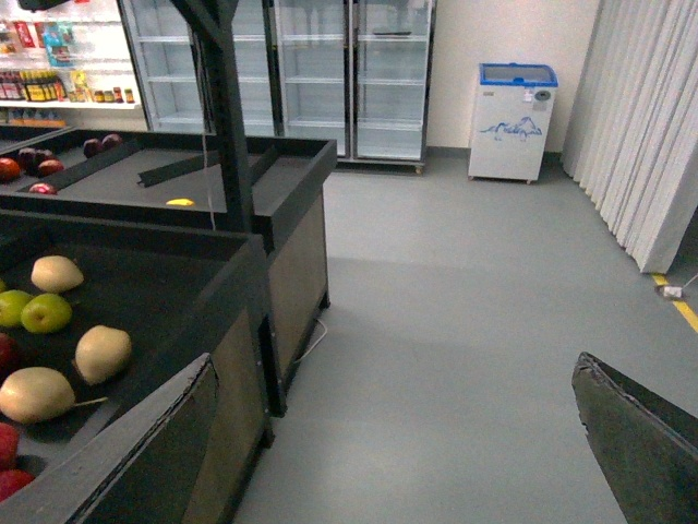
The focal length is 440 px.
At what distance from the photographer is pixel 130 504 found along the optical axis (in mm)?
69

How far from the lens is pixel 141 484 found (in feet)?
0.235

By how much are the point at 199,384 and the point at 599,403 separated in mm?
83

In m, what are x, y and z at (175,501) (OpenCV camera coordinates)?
(-0.034, 0.045, 0.083)

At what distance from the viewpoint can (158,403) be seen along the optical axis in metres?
0.081

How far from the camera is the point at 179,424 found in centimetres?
8.2

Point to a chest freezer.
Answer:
(513,109)

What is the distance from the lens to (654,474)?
0.251ft

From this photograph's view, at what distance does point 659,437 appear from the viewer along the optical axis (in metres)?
0.075

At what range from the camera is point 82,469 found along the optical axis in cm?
6.6

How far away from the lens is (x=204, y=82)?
3.411ft

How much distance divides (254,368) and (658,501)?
969 millimetres

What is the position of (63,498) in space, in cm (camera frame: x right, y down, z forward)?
(-4.0, 3.2, 6.1)
